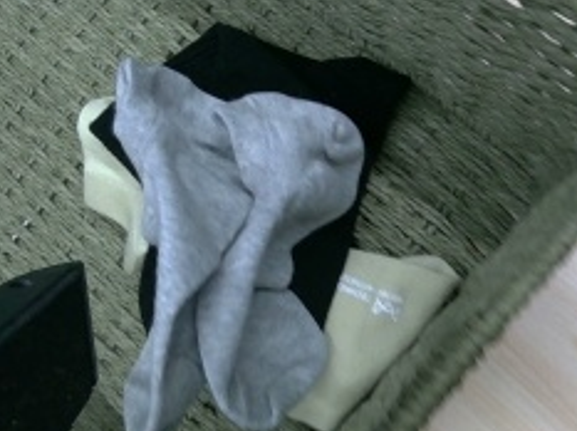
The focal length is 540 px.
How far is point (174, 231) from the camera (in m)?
0.184
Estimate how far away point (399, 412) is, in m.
0.128
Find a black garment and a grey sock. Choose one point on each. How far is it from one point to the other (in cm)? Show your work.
Black garment: at (236, 68), depth ≈ 23.6 cm
Grey sock: at (293, 137), depth ≈ 20.0 cm
Difference across the image ≈ 4.6 cm
Depth difference = 23.6 - 20.0 = 3.6 cm
Total distance = √(difference across the image² + depth difference²) = √(4.6² + 3.6²) = 5.8 cm
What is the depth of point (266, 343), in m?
0.203
